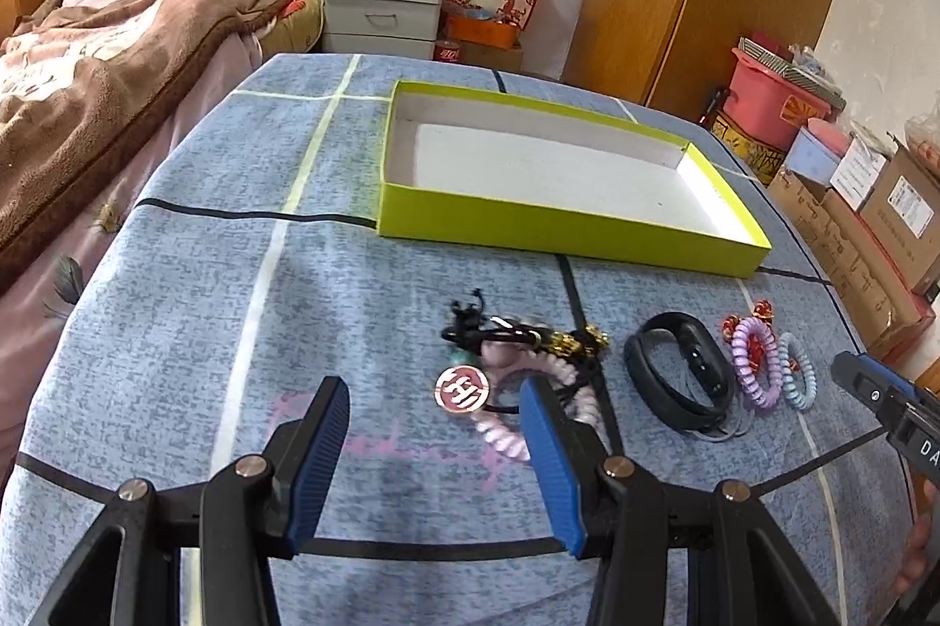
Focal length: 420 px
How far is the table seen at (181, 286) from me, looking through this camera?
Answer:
Somewhere near 6.9 inches.
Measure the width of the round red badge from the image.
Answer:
Around 0.8 inches across.
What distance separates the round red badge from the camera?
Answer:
The camera is 6.1 inches from the round red badge.
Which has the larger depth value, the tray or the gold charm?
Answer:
The tray is farther.
